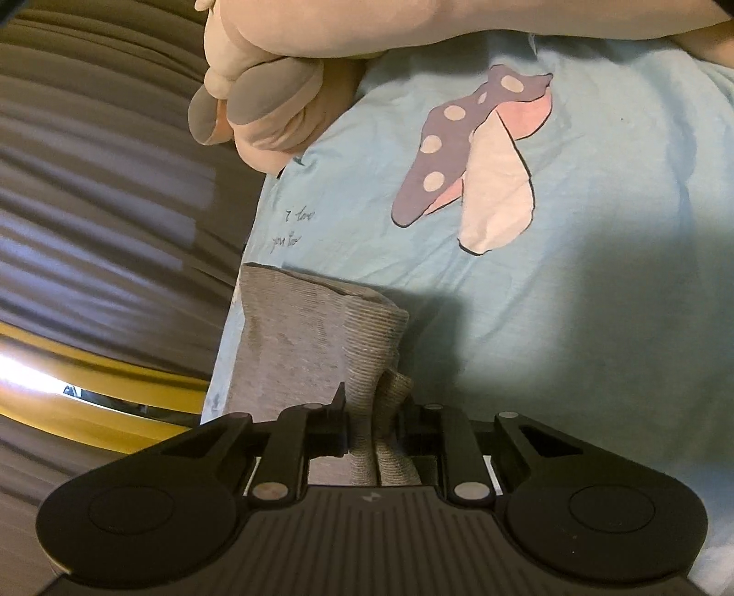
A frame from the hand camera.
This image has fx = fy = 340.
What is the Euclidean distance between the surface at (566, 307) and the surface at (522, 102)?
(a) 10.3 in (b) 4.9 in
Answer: (b)
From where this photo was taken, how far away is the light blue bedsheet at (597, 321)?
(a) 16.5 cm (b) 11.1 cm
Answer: (b)
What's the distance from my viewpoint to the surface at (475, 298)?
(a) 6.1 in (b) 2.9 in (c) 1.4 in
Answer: (a)
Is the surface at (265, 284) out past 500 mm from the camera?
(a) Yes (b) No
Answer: (b)
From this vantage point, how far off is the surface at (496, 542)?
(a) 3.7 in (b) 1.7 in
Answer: (b)
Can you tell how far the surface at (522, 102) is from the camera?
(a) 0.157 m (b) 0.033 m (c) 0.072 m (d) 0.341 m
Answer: (a)
